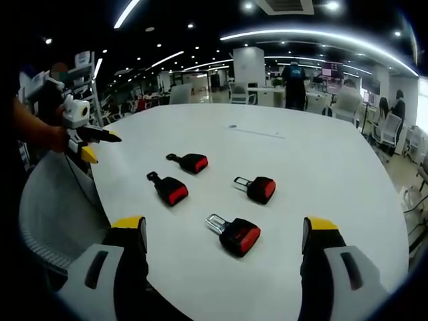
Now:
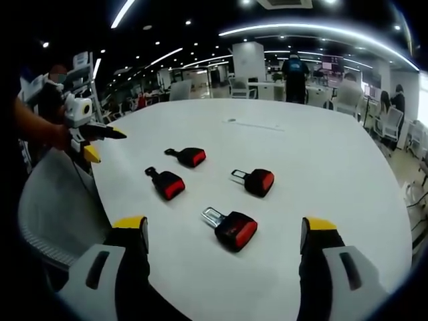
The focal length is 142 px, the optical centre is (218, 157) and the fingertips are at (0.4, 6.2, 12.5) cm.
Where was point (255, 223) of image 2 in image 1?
[258, 229]
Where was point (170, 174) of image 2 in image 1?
[173, 180]
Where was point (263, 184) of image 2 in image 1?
[265, 191]
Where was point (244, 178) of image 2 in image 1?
[246, 185]
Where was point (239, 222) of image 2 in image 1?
[243, 228]
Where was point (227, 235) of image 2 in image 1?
[232, 241]
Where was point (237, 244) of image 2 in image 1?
[242, 250]
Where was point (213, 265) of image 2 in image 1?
[218, 270]
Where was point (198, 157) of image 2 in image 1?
[200, 163]
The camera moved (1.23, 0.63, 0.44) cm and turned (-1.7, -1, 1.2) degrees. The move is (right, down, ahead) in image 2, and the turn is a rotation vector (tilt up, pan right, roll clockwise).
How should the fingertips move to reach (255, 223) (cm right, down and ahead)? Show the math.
Match in image 1: (258, 229)
Lens distortion: too large to triangulate
Depth ≈ 18.5 cm
Right of the camera ≈ 5.3 cm
Down from the camera ≈ 9.4 cm
From the fingertips = (right, down, depth) − fingertips = (5.3, 9.4, 18.5) − (0.4, 6.2, 12.5) = (4.9, 3.2, 6.0) cm
Is that point where the fingertips would close? no
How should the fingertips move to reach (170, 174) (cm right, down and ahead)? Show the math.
Match in image 1: (173, 180)
Lens distortion: small
With the camera's turn undone = (173, 180) rotated by (1.7, 1, -1.2) degrees = (176, 176)
Disparity in x = 176 − 170 = 6 px, too small to triangulate
Depth ≈ 29.8 cm
Right of the camera ≈ -10.6 cm
Down from the camera ≈ 3.6 cm
From the fingertips = (right, down, depth) − fingertips = (-10.6, 3.6, 29.8) − (0.4, 6.2, 12.5) = (-11.0, -2.6, 17.3) cm
Is that point where the fingertips would close? no
